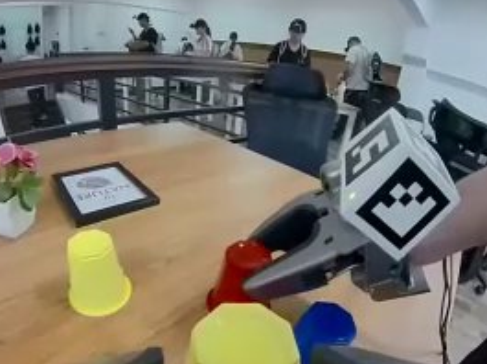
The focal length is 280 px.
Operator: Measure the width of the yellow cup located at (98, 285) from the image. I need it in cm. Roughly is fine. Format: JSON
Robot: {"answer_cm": 5}
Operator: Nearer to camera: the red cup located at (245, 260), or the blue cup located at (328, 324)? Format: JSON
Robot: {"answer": "blue cup"}
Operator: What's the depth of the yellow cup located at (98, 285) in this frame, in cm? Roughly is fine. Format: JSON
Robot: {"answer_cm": 27}
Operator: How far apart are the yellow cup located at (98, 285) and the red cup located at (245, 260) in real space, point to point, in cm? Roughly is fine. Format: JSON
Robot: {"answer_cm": 16}
